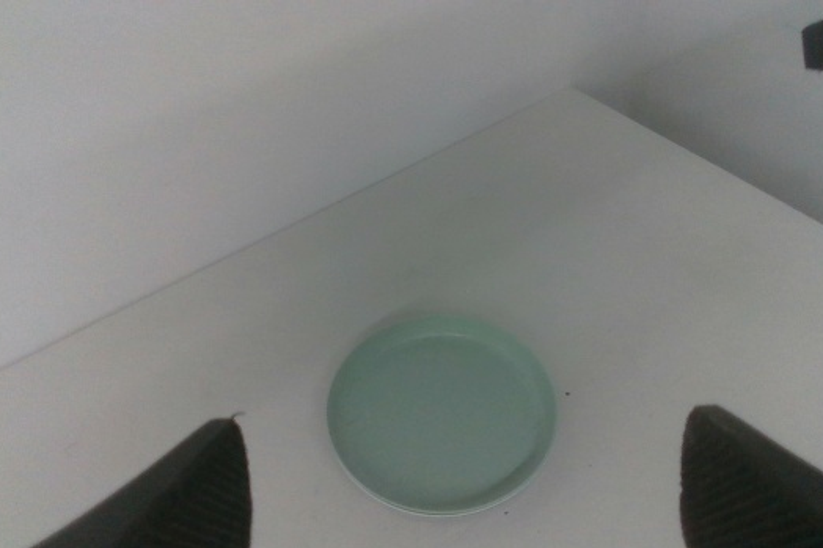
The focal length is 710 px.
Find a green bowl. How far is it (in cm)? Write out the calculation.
Pixel: (442, 412)
Edges: (361, 485), (518, 343)
Apparent span = √((518 - 361)² + (485 - 343)²) = 212 px
True span ≈ 19.0 cm
Depth = focal length × true span / apparent span = 710 × 19.0 / 212 = 63.6 cm
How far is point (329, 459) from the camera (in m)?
0.59
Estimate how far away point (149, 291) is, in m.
0.71
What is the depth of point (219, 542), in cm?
10.5
